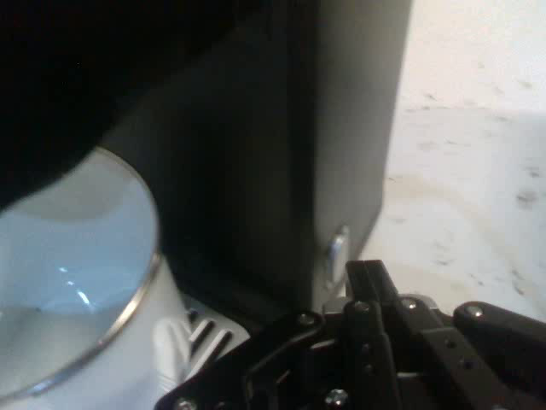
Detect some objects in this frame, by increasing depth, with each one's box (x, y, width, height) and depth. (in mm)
black coffee machine: [3, 0, 408, 330], 140 mm
white mug: [0, 149, 190, 261], 217 mm

